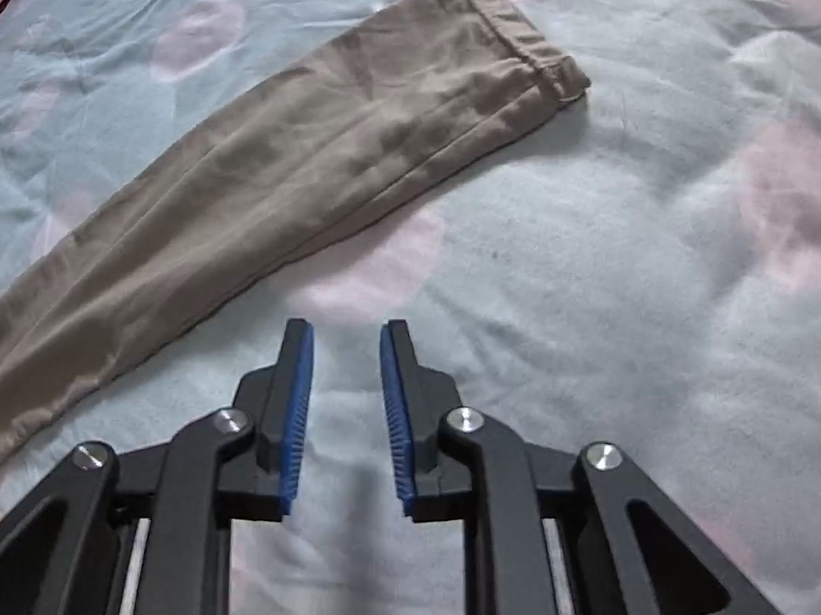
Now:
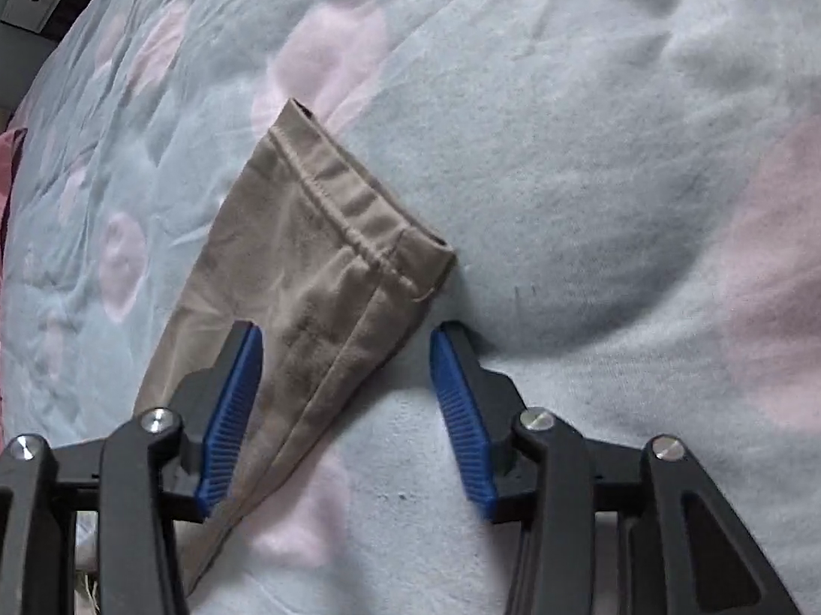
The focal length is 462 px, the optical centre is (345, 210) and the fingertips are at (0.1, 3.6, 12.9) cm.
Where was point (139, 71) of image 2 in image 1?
out of view
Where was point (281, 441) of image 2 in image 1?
[393, 179]
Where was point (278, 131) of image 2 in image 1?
out of view
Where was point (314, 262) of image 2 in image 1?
[471, 63]
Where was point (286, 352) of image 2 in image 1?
[436, 106]
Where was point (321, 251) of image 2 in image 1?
[482, 58]
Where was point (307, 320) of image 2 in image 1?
[465, 90]
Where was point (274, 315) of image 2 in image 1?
[420, 86]
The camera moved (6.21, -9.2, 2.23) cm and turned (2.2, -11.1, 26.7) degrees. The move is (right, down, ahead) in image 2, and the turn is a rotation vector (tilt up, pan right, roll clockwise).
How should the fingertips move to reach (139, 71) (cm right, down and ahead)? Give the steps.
Match in image 1: out of view, so can't triangulate
Depth by eye ≈ 30.3 cm
Right of the camera ≈ -15.1 cm
Down from the camera ≈ -10.2 cm
Offset = (right, down, depth) - fingertips = (-15.1, -10.2, 30.3) - (0.1, 3.6, 12.9) = (-15.2, -13.8, 17.4) cm
If I closed now, would that point be between the fingertips? no
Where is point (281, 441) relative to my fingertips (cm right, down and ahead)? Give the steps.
Match in image 1: (393, 179)
Lens distortion: too large to triangulate
Depth by eye ≈ 13.5 cm
Right of the camera ≈ -2.1 cm
Down from the camera ≈ 7.5 cm
Offset = (right, down, depth) - fingertips = (-2.1, 7.5, 13.5) - (0.1, 3.6, 12.9) = (-2.2, 3.9, 0.6) cm
If I closed now, would that point be between the fingertips? no
